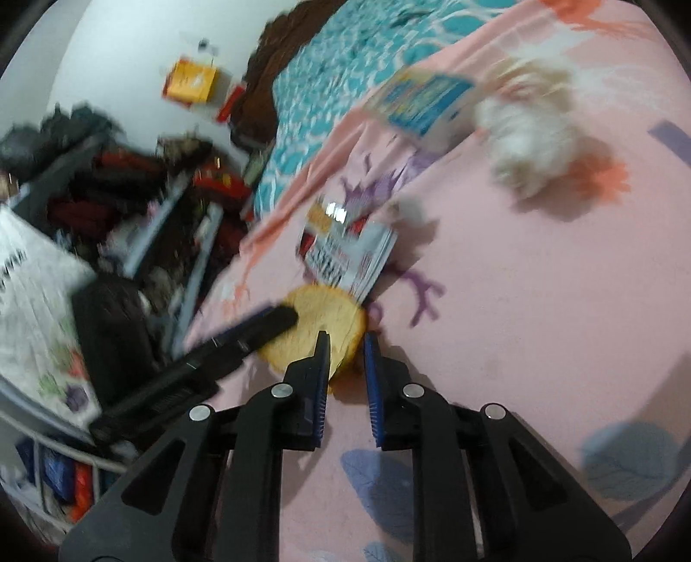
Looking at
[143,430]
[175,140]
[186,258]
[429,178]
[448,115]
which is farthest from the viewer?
[175,140]

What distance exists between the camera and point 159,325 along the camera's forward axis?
1059 mm

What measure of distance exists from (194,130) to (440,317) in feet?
7.75

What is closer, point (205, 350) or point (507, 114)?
point (507, 114)

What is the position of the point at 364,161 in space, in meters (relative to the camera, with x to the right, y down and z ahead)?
(0.020, -0.117, 0.250)

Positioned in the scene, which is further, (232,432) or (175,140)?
(175,140)

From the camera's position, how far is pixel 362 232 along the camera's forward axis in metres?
0.15

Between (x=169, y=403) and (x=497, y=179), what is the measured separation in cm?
18.8

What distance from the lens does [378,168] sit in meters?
0.22

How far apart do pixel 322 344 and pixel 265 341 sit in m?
0.05

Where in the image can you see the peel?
(318,325)

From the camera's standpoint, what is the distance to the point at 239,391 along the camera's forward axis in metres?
0.24

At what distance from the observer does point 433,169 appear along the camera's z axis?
0.16 meters

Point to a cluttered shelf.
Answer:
[130, 203]

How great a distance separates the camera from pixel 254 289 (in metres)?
0.35

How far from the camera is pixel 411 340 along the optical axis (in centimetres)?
12.2

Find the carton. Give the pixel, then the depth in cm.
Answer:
(346,255), 16.2 cm

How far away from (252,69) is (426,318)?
2164 mm

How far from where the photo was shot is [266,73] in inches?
58.04

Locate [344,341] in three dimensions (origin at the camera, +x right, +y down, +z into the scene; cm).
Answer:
(0.0, 3.0, 12.1)
